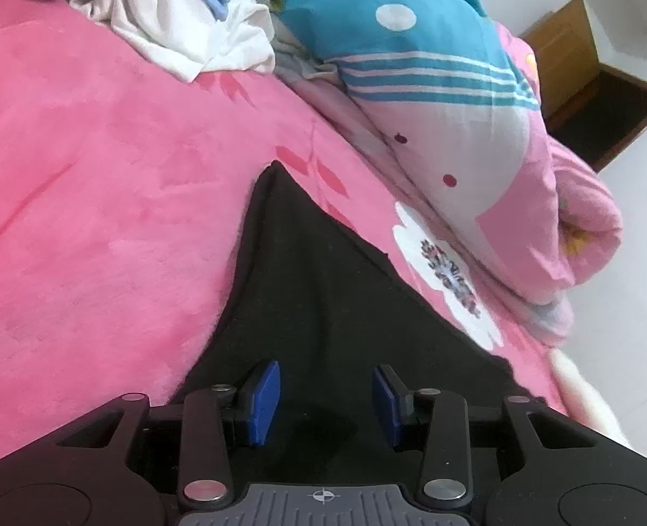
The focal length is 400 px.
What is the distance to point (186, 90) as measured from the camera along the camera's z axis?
296 millimetres

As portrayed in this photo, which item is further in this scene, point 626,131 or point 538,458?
point 626,131

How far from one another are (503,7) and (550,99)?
714 mm

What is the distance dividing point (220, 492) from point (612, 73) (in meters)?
3.22

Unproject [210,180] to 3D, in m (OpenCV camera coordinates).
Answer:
(-0.063, -0.047, 0.220)

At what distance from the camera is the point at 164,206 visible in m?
0.17

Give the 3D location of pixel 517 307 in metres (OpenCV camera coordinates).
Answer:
(0.364, 0.080, 0.697)

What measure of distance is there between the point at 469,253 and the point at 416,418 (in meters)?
0.58

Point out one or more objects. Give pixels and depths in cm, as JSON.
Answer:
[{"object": "pink blanket", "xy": [54, 194], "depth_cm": 12.2}, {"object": "black garment", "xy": [324, 291], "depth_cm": 21.3}]

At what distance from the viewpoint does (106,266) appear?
0.405 feet

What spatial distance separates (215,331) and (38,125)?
4.55 inches

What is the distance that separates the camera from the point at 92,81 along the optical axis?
18.6 centimetres

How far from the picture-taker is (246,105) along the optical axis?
0.38 meters

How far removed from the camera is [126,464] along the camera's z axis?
0.06 m

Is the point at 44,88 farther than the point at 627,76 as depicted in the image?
No

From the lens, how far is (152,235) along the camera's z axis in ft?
0.50

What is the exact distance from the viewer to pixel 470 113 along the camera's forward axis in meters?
0.49

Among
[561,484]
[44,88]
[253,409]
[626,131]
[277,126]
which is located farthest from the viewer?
[626,131]
